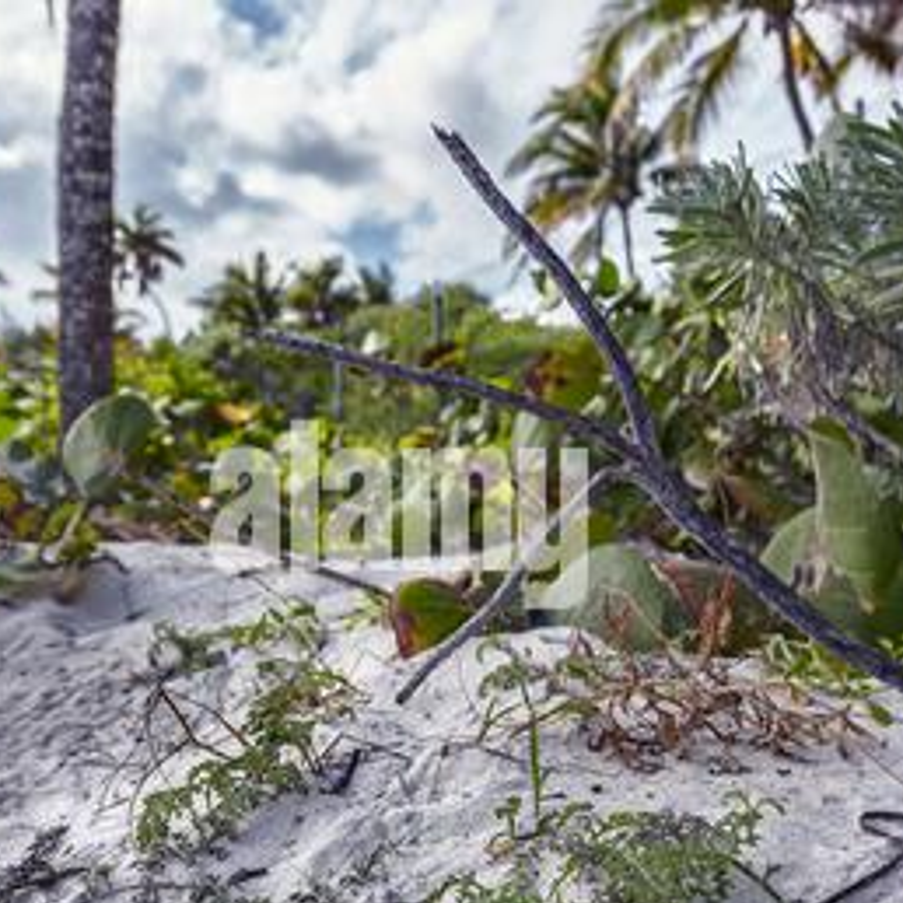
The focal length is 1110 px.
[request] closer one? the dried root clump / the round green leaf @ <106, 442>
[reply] The dried root clump.
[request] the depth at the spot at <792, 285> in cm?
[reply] 84.8 cm.
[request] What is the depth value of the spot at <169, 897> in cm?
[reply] 82.8 cm.
